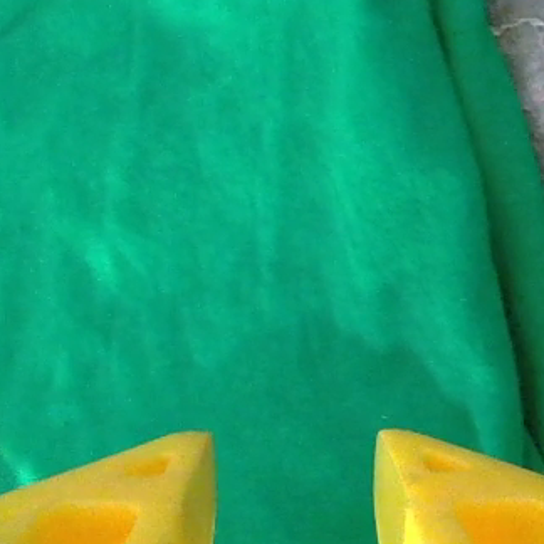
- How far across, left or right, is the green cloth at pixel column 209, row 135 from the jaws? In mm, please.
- Left: 20 millimeters
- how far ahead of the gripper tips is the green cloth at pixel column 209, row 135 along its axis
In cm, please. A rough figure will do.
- ~8 centimeters
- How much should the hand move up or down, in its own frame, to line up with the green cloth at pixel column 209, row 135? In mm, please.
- Up: 21 millimeters
